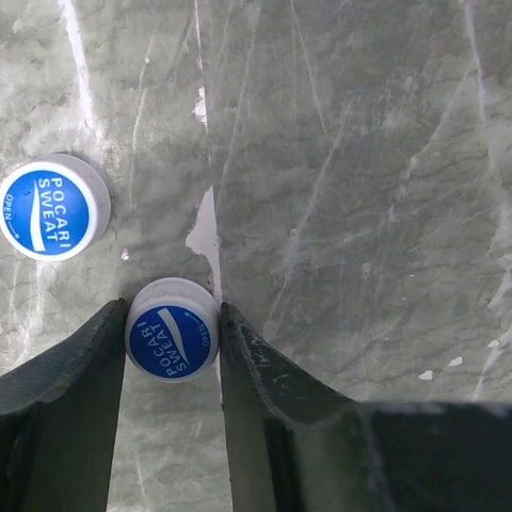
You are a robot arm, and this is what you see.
[INFO] lateral move to align with the cap near x=52, y=197: 3.3 centimetres to the left
[INFO] fingertips to the cap near x=52, y=197 along approach axis: 1.3 centimetres
